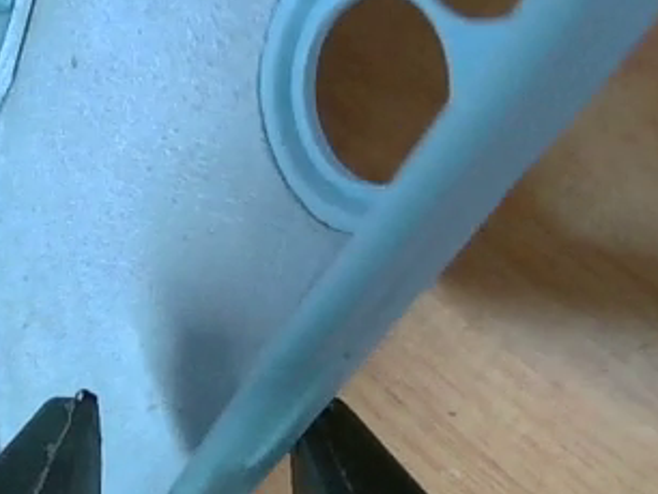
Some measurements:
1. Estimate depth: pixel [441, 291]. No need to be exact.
11 centimetres
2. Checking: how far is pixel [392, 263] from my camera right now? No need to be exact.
8 centimetres
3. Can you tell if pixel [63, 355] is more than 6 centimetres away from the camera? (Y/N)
Y
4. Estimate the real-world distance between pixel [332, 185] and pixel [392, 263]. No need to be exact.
2 centimetres
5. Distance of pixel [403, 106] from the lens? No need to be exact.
10 centimetres
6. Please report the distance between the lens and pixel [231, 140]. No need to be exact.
10 centimetres
